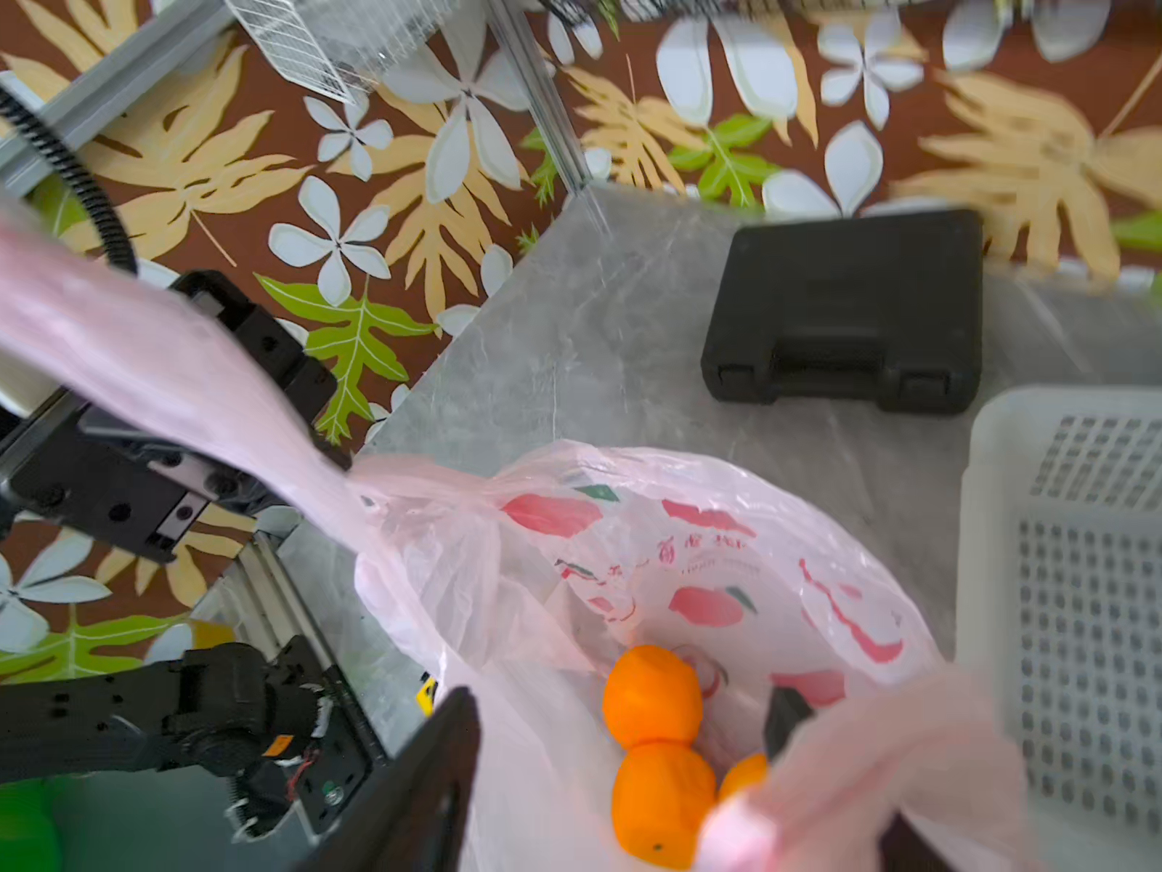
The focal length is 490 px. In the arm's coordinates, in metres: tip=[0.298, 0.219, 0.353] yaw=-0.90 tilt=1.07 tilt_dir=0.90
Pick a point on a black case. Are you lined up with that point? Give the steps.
Black case: pixel (850, 304)
Spot straight below the gripper: (795, 753)
Gap right in the image ≈ 0.112 m
Gap up in the image ≈ 0.327 m
Image right, in the arm's axes = (cos(yaw), sin(yaw)) = (cos(-0.90), sin(-0.90)) = (0.622, -0.783)
Image up, in the arm's axes = (-sin(yaw), cos(yaw)) = (0.783, 0.622)
Move = gap right × image right + gap up × image up = 0.112 × (0.622, -0.783) + 0.327 × (0.783, 0.622) = (0.326, 0.116) m
Target = tip + move = (0.298, 0.219) + (0.326, 0.116) = (0.624, 0.335) m
Distance to move = √(0.326² + 0.116²) = 0.346 m
Lined up (within 0.02 m)? 0.346 ≥ 0.02, so no
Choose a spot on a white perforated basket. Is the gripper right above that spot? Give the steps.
White perforated basket: pixel (1136, 610)
Spot straight below the gripper: (795, 753)
Gap right in the image ≈ 0.232 m
Gap up in the image ≈ 0.077 m
Image right, in the arm's axes = (cos(yaw), sin(yaw)) = (cos(-0.90), sin(-0.90)) = (0.622, -0.783)
Image up, in the arm's axes = (-sin(yaw), cos(yaw)) = (0.783, 0.622)
Move = gap right × image right + gap up × image up = 0.232 × (0.622, -0.783) + 0.077 × (0.783, 0.622) = (0.205, -0.134) m
Target = tip + move = (0.298, 0.219) + (0.205, -0.134) = (0.503, 0.085) m
Distance to move = √(0.205² + (-0.134)²) = 0.245 m
Lined up (within 0.02 m)? 0.245 ≥ 0.02, so no
